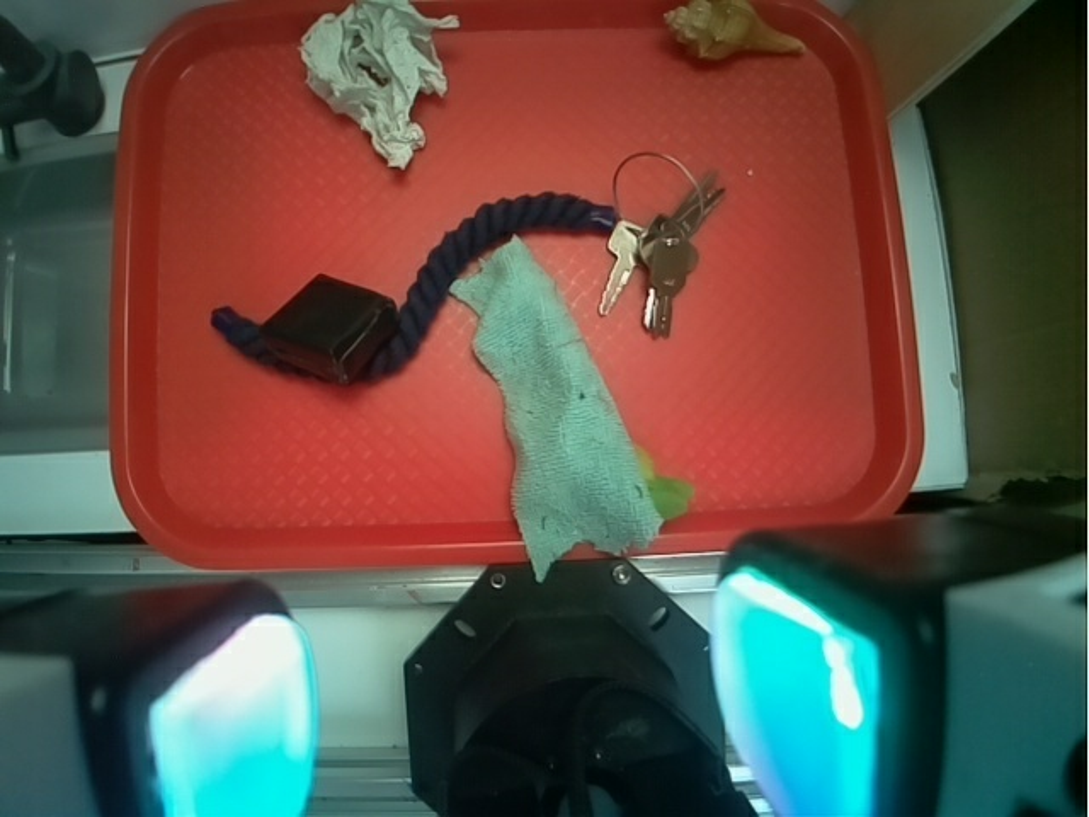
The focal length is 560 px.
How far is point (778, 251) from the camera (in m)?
0.30
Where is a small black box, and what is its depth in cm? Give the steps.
Pixel: (334, 324)
Opposite edges: (297, 366), (362, 287)
Size in pixels = sqrt((362 - 297)**2 + (366 - 287)**2) = 102 px
Real size ~ 4.7 cm
Depth = focal length * real size / size in pixels = 560 * 4.7 / 102 = 25.8 cm
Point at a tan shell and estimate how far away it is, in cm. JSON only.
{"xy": [717, 29], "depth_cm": 27.9}
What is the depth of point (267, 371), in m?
0.28
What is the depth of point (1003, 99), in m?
0.25
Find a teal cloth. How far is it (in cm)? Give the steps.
Pixel: (581, 485)
Opposite edges: (496, 252), (598, 548)
Size in pixels = sqrt((598 - 496)**2 + (548 - 252)**2) = 313 px
Real size ~ 14.9 cm
Depth = focal length * real size / size in pixels = 560 * 14.9 / 313 = 26.7 cm
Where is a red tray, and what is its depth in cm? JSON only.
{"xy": [776, 400], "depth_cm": 29.1}
